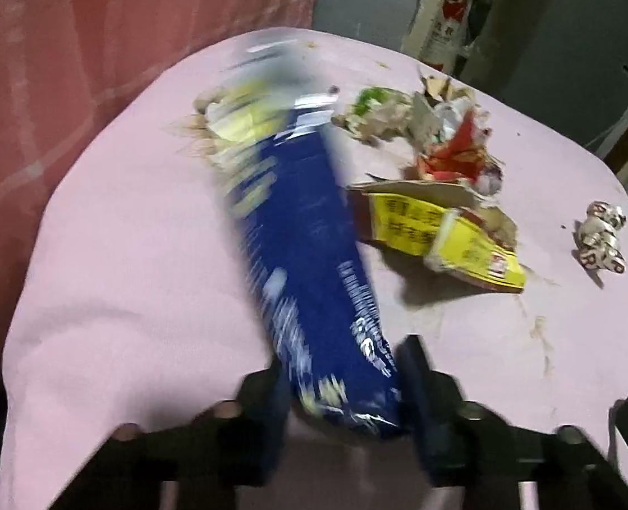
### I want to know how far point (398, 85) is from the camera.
It's about 258mm away.

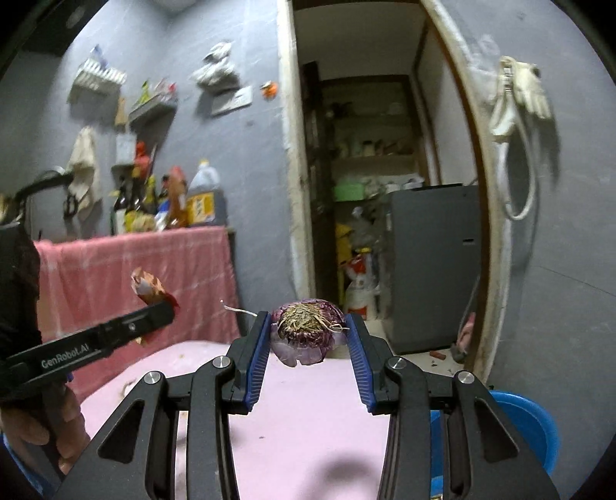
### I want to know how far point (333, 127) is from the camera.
It's about 1861mm away.

